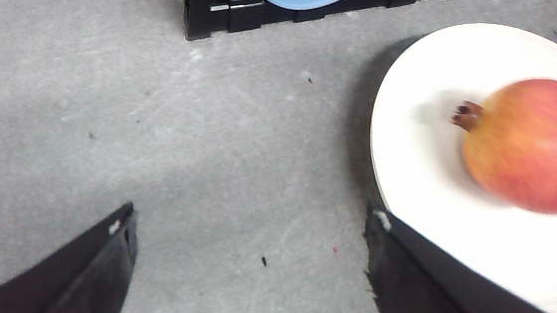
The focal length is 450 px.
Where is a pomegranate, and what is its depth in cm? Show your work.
Pixel: (509, 148)
Edges: (504, 87), (504, 199)
Apparent span = 199 - 87 = 112 px
Physical span: about 6.5 cm
Depth = focal length * physical span / apparent span = 450 * 6.5 / 112 = 26.1 cm
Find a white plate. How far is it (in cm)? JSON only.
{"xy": [461, 63], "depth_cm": 33.2}
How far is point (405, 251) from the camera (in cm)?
9.8
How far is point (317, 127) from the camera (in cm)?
30.3
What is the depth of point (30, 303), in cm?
7.8
